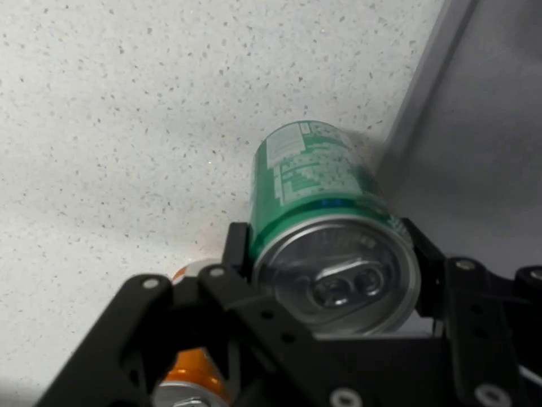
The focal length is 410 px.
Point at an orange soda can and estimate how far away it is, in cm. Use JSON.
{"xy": [190, 388], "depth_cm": 21.9}
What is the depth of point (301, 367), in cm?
7.6
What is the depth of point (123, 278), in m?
0.321
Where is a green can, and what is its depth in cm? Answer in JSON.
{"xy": [331, 245], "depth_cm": 13.3}
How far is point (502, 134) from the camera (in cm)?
24.0
